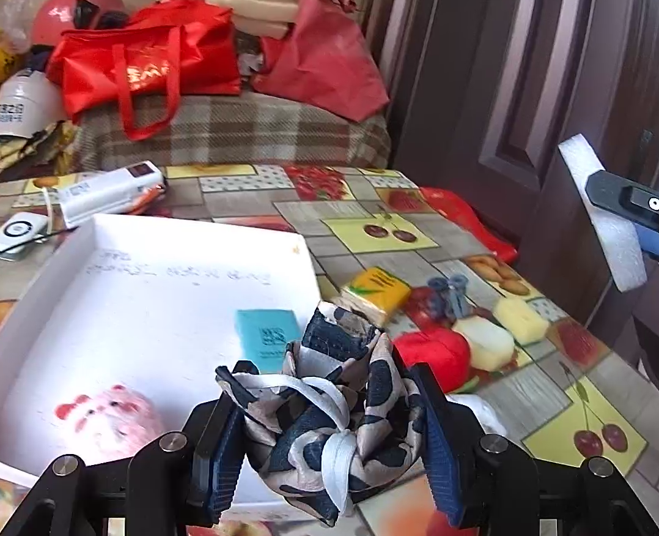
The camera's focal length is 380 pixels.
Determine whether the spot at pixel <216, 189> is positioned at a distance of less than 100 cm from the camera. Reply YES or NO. YES
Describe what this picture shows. A gripper holds a bundle of patterned fabric over a table with a colorful fruit-print cover, where a white open box and various small items sit, with red bags and a dark paneled door behind.
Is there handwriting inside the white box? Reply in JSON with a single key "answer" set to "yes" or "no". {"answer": "yes"}
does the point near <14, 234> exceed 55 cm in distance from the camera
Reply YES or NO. NO
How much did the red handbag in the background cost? The photo doesn't show what the bag cost, so I can't tell.
